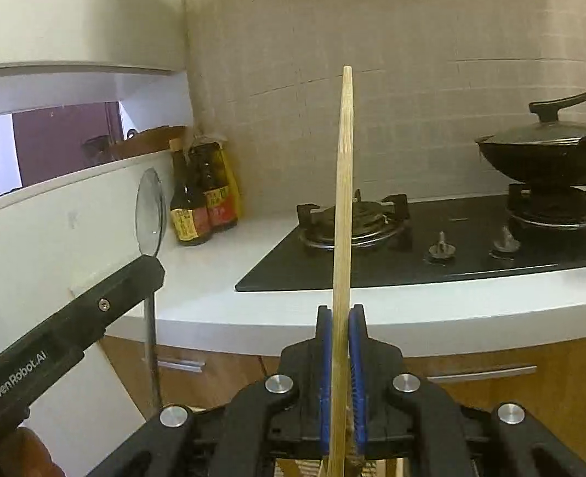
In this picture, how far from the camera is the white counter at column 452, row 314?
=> 335 mm, roughly.
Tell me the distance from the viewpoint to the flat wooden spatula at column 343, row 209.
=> Around 135 mm.
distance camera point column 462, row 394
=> Somewhere near 369 mm.
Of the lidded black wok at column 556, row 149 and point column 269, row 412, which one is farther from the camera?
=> The lidded black wok at column 556, row 149 is the farther one.
